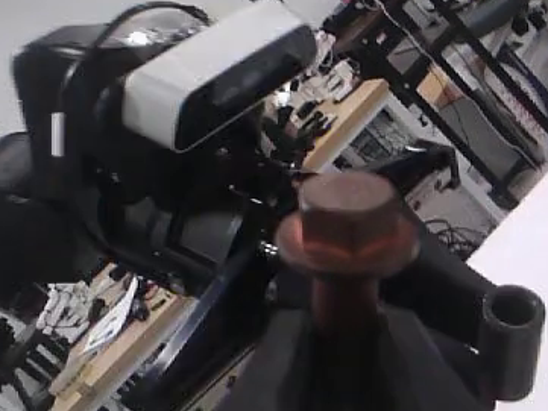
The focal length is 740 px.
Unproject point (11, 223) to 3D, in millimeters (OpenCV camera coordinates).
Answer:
(-102, 7, 304)

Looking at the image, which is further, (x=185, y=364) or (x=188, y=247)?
(x=188, y=247)

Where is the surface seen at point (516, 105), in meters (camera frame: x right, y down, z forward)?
(0.861, -0.355, 2.563)

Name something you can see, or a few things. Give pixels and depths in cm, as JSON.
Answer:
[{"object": "sleeve", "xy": [515, 341], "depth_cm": 21.6}, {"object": "rusty bolt", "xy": [345, 241], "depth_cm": 9.7}]

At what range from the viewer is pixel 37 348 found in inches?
107.61

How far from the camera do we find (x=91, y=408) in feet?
6.331

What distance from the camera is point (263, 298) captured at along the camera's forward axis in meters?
0.248

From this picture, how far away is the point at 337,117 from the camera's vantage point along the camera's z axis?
6.522 feet

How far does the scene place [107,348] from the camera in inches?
82.59

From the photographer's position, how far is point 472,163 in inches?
89.76

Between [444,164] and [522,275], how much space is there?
1.637 ft

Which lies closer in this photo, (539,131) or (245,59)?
(245,59)

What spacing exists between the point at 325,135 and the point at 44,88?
1.710m

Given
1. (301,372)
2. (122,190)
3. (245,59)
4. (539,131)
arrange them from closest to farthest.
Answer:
1. (301,372)
2. (245,59)
3. (122,190)
4. (539,131)

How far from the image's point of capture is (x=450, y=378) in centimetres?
9.4

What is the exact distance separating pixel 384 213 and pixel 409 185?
19.1 centimetres

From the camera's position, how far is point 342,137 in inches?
75.78

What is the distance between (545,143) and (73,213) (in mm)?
2534
